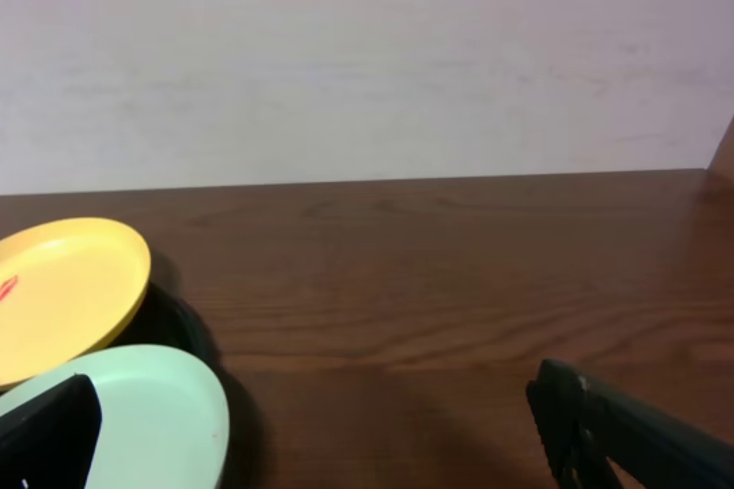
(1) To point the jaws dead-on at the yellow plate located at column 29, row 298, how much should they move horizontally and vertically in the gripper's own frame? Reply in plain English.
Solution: To center the yellow plate located at column 29, row 298 on the tool axis, the gripper moves 239mm to the left and 130mm down.
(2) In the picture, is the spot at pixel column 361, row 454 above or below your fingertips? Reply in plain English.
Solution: The spot at pixel column 361, row 454 appears below the fingertips in the picture.
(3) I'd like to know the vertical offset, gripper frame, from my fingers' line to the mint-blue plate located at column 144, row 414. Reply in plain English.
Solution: In the end effector frame, the vertical misalignment between the approach axis and the mint-blue plate located at column 144, row 414 is 149mm down.
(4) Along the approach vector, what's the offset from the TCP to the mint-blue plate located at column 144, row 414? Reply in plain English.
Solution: The fingertips would draw level with the mint-blue plate located at column 144, row 414 after a forward move of 141mm.
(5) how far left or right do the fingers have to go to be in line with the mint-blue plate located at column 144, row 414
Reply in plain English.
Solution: The left/right displacement of the mint-blue plate located at column 144, row 414 relative to the tool tip is 104mm to the left.
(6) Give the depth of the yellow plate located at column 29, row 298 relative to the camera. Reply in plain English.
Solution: The distance from the camera to the yellow plate located at column 29, row 298 is 379mm.
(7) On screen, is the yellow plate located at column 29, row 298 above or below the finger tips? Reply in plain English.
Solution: The yellow plate located at column 29, row 298 appears above the finger tips in the frame.
